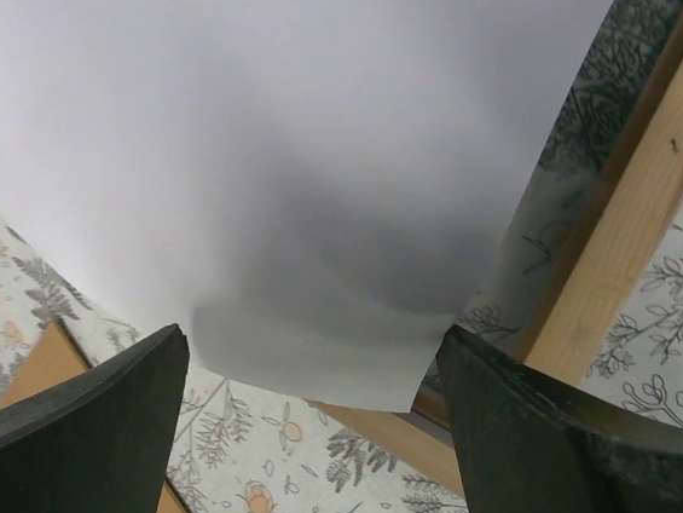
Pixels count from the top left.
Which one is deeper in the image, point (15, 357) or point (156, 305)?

point (15, 357)

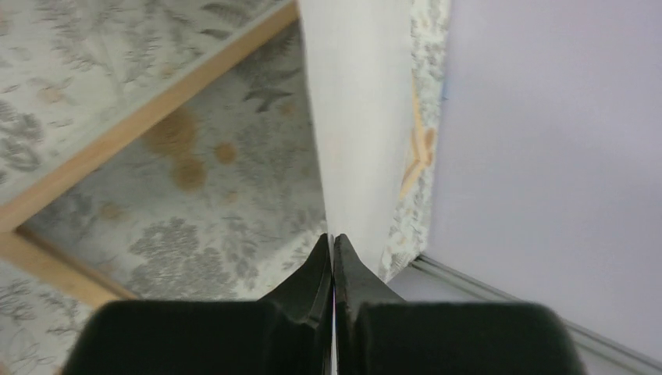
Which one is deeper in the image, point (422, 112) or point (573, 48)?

point (422, 112)

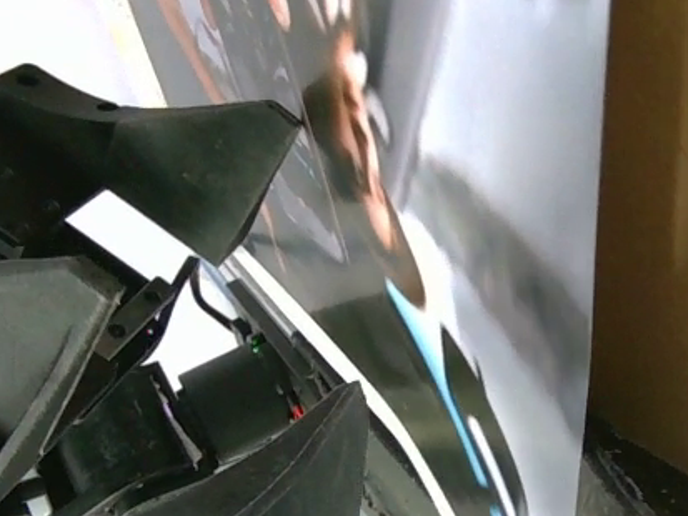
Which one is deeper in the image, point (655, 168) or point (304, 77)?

point (304, 77)

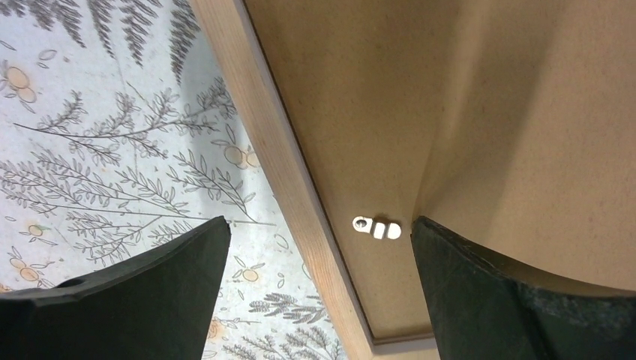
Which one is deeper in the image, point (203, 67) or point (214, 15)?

point (203, 67)

